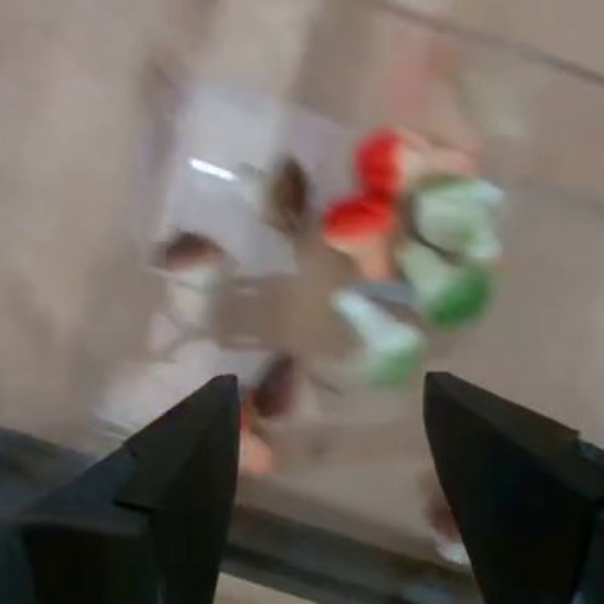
hand lateral shift for the small toy mushroom @ [361, 218]:
Right by 19 mm
TCP approach distance the small toy mushroom @ [361, 218]:
96 mm
